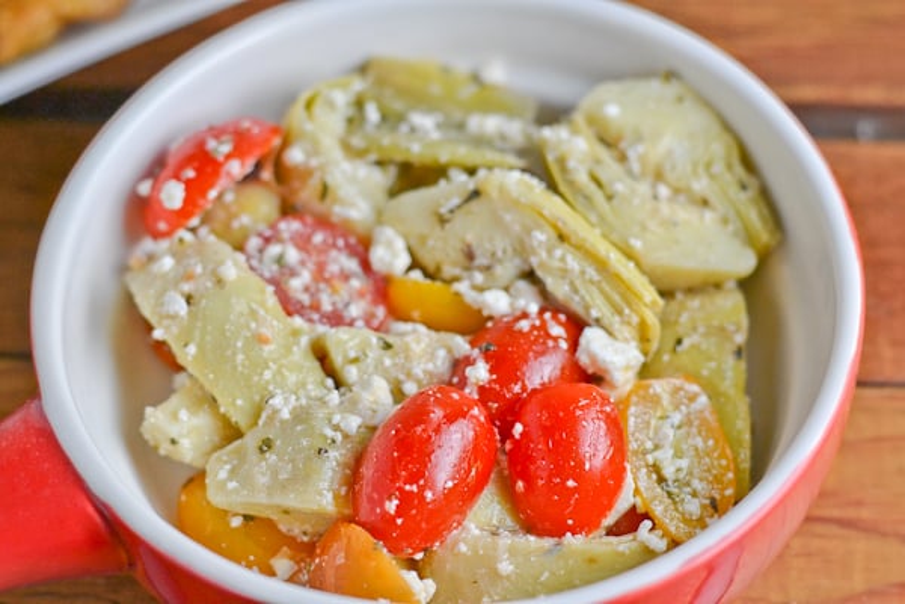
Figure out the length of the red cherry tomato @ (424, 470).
It comes to about 2.5 cm.

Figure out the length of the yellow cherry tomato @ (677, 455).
It comes to about 2.4 cm.

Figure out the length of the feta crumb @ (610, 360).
It comes to about 1.1 cm.

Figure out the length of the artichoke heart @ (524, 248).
It comes to about 4.7 cm.

